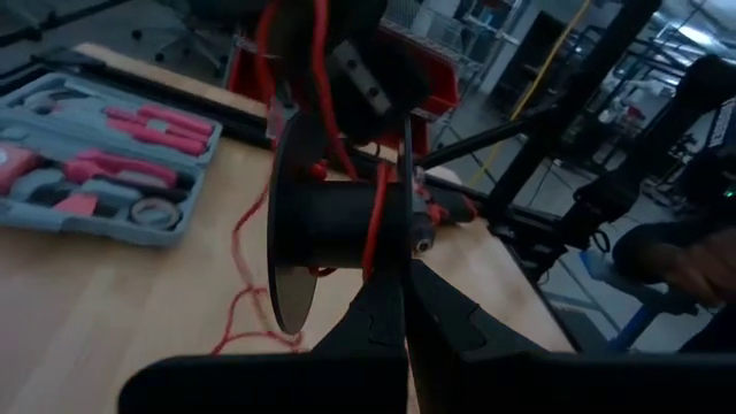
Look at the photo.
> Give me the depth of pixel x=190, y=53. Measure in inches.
118.8in.
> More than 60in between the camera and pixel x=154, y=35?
Yes.
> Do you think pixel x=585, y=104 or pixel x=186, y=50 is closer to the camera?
Pixel x=585, y=104.
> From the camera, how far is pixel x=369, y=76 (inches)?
8.4in.
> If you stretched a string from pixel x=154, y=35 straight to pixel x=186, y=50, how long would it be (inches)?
10.5in.
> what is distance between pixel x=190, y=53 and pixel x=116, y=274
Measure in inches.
129.1in.
